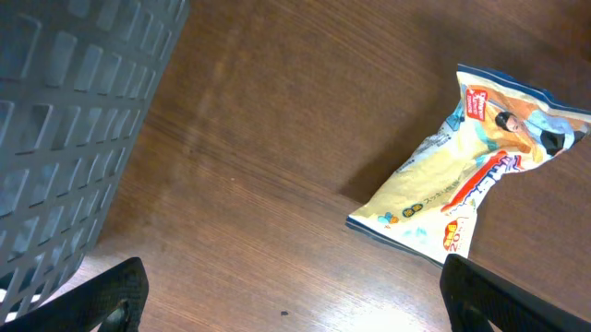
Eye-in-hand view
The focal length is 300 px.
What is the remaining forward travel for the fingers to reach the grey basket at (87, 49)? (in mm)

99 millimeters

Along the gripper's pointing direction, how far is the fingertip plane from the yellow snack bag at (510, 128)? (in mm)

153 millimeters

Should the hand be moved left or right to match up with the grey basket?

Left

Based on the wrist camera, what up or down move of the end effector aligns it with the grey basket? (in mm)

Up by 59 millimeters

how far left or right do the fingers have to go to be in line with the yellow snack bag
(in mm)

Right by 169 millimeters

